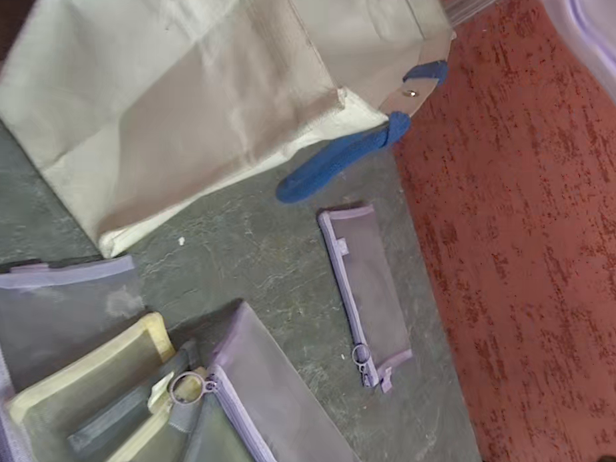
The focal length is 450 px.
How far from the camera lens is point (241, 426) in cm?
37.5

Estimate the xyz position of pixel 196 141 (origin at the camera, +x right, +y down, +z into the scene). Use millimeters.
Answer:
(-69, -54, 302)

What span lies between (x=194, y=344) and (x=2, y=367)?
0.131 m

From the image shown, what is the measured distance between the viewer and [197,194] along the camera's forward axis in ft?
1.016

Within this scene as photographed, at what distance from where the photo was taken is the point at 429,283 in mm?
749

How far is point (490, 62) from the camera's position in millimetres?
724

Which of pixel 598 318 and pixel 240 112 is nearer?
pixel 240 112

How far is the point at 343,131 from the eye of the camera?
0.971ft

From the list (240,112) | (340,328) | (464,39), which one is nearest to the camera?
(240,112)

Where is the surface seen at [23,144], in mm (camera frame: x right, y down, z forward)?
(-201, -58, 354)

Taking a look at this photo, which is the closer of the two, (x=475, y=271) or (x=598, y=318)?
(x=598, y=318)

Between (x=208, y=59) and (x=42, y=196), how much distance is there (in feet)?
0.566

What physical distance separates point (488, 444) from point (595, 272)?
13.60 inches

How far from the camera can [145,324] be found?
1.219 feet

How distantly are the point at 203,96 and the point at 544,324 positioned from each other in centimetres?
64.3

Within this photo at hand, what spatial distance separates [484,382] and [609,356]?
21.1cm

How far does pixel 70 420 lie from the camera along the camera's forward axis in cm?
30.9

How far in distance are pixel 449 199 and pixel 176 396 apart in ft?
1.920

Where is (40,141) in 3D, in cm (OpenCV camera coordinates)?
(-19.0, -6.1, 35.5)

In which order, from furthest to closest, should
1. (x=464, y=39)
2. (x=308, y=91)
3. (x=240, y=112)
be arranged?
(x=464, y=39) > (x=240, y=112) > (x=308, y=91)

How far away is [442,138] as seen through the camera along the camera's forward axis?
78.7 centimetres

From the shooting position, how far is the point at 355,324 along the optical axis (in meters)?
0.564

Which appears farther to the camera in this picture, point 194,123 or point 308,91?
point 194,123
